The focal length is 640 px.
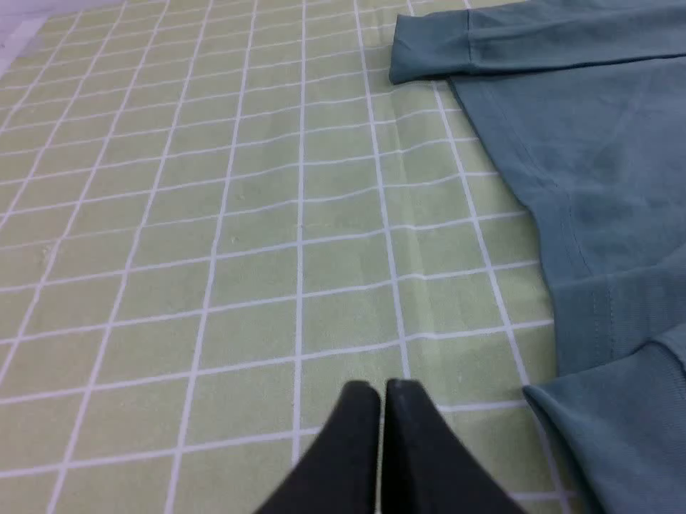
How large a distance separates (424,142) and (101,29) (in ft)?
1.362

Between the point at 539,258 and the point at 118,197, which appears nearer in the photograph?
the point at 539,258

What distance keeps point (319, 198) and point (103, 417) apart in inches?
6.52

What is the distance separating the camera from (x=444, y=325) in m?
0.288

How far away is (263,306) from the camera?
317mm

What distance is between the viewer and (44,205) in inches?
16.62

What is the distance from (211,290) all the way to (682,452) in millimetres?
222

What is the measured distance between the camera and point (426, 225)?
1.124ft

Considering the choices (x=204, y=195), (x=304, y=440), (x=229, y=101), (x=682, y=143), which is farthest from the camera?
(x=229, y=101)

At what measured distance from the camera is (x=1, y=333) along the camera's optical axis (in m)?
0.336

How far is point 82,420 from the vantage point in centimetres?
28.4

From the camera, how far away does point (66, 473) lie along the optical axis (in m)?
0.265

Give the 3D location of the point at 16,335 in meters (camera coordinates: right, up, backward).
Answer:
(-0.164, -0.040, -0.332)

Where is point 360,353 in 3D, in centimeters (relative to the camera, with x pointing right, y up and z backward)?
(0.8, -4.3, -28.4)

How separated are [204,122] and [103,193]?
93 mm

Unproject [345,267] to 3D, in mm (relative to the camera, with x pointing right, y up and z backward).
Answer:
(1, -5, -328)

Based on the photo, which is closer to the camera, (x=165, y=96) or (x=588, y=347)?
(x=588, y=347)

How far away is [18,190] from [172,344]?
20.8 cm

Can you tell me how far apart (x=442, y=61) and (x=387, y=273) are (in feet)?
0.706

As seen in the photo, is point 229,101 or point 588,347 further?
point 229,101

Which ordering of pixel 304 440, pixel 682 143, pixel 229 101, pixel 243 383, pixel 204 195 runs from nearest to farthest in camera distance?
pixel 304 440
pixel 243 383
pixel 682 143
pixel 204 195
pixel 229 101

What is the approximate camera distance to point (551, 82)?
0.422 m

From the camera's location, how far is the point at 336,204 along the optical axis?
370mm
